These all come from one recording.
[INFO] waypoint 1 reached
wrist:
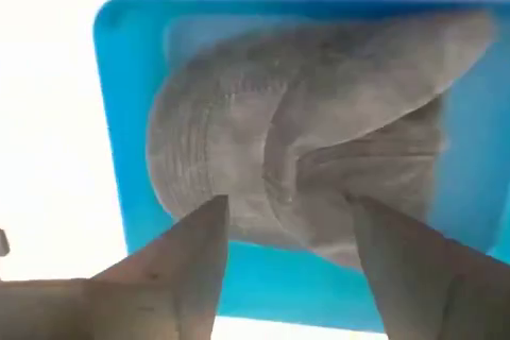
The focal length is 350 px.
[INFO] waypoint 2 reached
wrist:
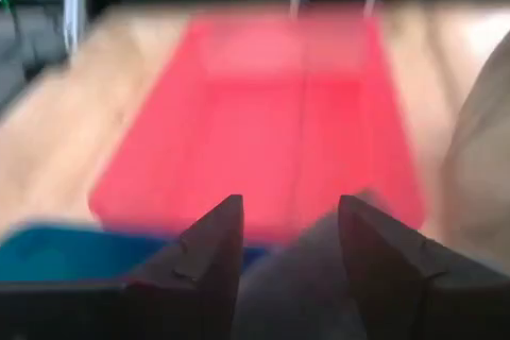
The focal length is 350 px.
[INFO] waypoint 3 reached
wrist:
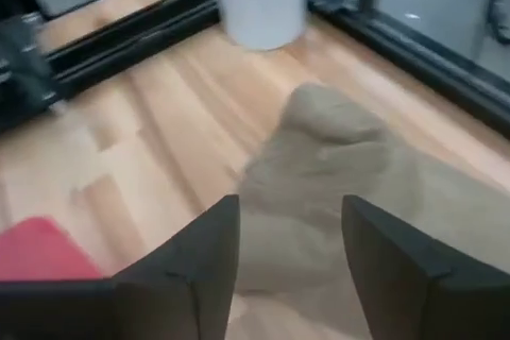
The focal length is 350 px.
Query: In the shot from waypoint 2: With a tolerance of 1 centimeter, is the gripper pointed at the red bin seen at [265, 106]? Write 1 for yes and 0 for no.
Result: 0
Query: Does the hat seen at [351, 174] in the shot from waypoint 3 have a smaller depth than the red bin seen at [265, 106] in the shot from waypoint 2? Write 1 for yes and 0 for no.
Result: 1
